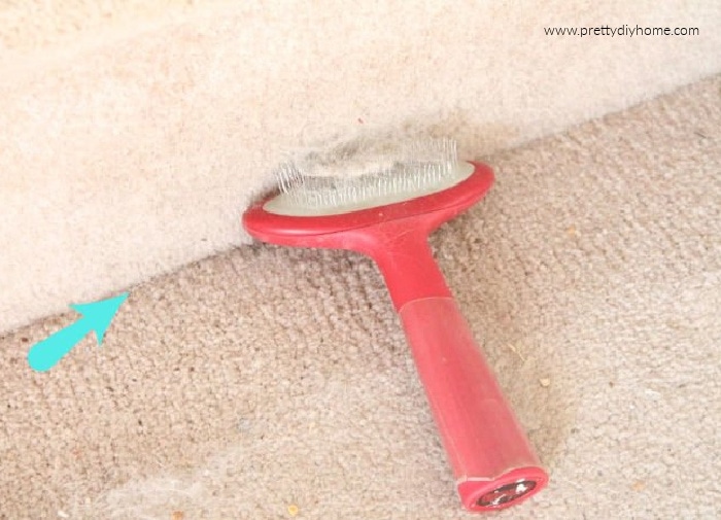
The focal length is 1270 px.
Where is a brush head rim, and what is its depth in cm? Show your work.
Location: (368, 216)
Edges: (248, 233), (489, 187)
Size in the image = √((489 − 248)² + (233 − 187)²) = 245 px
Actual size ≈ 9.9 cm
Distance from the camera = focal length × actual size ÷ size in the image = 1270 × 9.9 ÷ 245 = 51.3 cm
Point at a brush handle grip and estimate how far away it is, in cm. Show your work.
Location: (457, 379)
Edges: (389, 227), (511, 505)
Size in the image = √((511 − 389)² + (505 − 227)²) = 304 px
Actual size ≈ 11.3 cm
Distance from the camera = focal length × actual size ÷ size in the image = 1270 × 11.3 ÷ 304 = 47.2 cm
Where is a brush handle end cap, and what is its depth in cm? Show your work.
Location: (502, 489)
Edges: (460, 499), (547, 478)
Size in the image = √((547 − 460)² + (499 − 478)²) = 89 px
Actual size ≈ 3.3 cm
Distance from the camera = focal length × actual size ÷ size in the image = 1270 × 3.3 ÷ 89 = 47.1 cm
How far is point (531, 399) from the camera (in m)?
0.502
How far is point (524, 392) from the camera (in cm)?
50.3
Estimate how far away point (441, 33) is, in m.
0.504
